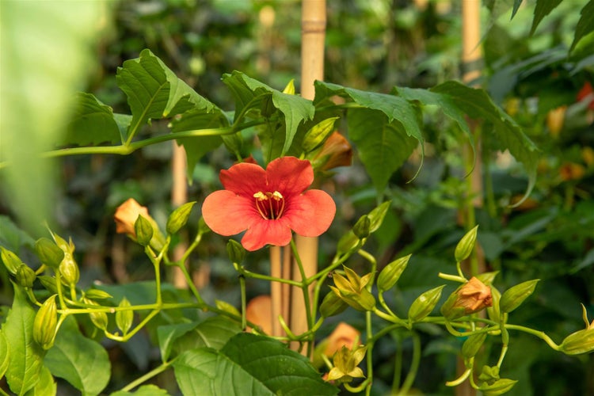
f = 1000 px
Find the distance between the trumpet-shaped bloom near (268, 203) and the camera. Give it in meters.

0.50m or so.

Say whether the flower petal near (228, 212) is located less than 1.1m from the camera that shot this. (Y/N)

Y

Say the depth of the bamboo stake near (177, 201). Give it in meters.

Approximately 1.03m.

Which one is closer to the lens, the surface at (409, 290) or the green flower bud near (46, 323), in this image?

It's the green flower bud near (46, 323).

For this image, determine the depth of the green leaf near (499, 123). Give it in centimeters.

The camera is 51cm from the green leaf near (499, 123).

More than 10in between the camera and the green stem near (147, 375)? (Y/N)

Y

